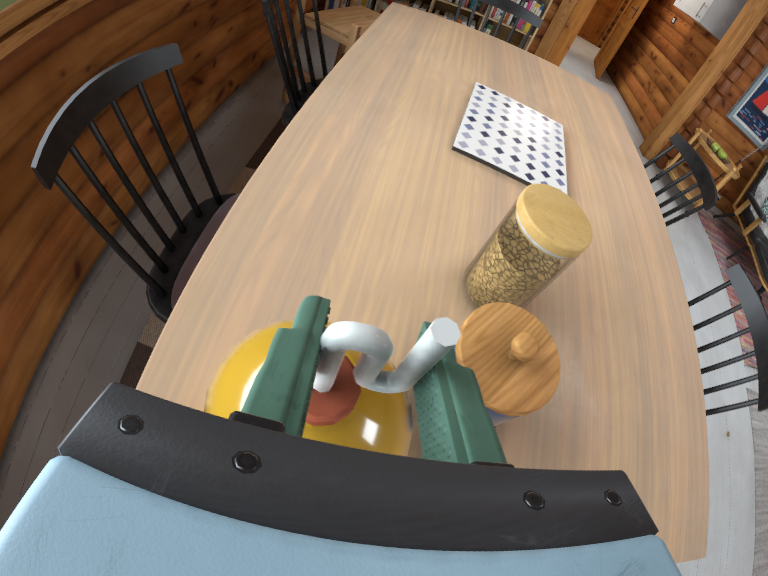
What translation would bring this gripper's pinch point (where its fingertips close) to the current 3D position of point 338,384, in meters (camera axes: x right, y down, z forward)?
(-0.014, 0.023, 0.005)

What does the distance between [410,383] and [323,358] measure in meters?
0.032

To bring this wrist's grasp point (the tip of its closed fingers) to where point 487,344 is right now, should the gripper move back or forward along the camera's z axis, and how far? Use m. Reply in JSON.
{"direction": "forward", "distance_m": 0.188}

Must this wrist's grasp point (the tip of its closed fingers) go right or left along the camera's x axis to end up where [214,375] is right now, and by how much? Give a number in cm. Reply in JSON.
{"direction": "left", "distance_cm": 11.8}

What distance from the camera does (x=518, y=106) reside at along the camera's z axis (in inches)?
34.22

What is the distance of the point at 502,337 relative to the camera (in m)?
0.348

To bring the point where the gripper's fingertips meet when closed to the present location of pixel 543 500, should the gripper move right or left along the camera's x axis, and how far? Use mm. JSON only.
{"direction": "right", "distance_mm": 34}

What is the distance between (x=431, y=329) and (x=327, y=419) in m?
0.072

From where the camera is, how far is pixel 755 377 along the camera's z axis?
585 mm

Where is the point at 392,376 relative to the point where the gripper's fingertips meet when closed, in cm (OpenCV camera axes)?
(0.8, 1.5, -1.5)

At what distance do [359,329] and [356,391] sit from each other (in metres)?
0.057

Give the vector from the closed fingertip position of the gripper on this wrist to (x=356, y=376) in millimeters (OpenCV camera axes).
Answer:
(-5, 14, -18)

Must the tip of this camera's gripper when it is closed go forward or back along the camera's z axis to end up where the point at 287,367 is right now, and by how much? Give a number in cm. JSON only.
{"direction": "back", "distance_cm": 5.3}

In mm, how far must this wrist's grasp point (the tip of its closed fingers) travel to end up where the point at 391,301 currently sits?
353

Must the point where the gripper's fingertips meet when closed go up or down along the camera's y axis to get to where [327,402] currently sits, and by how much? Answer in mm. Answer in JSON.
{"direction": "down", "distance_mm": 30}

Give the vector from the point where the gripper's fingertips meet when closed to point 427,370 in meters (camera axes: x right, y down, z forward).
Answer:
(0.019, 0.009, -0.032)

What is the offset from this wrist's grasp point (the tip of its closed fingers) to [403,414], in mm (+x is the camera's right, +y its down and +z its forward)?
(18, 67, 95)

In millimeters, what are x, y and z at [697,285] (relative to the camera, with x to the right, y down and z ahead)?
(2159, -17, 2029)

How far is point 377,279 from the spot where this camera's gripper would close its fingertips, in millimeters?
366

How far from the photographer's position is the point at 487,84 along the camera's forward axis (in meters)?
0.917
